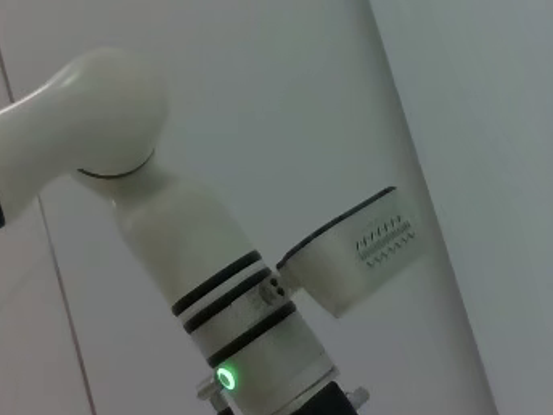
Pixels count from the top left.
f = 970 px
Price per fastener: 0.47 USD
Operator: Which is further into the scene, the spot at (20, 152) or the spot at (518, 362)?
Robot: The spot at (518, 362) is deeper.
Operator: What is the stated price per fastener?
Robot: 0.47 USD
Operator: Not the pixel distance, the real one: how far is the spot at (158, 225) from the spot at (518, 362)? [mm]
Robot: Around 490mm, point to point.
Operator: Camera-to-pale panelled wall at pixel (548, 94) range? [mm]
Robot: Estimated at 791mm.
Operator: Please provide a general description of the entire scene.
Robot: A pale robot arm with dark bands extends from the left side towards the bottom of the view, with a lit green indicator near its lower end. A pale attachment with slotted markings projects from the arm. Behind it are plain, pale grey surfaces with visible seams or edges.
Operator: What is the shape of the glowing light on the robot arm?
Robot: The glowing light is ring-shaped.
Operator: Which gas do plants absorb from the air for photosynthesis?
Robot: Carbon dioxide
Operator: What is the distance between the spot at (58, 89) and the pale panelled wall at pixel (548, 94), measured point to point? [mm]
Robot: approx 436mm
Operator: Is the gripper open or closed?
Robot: This cannot be determined, as no gripper fingers are visible in the photo.
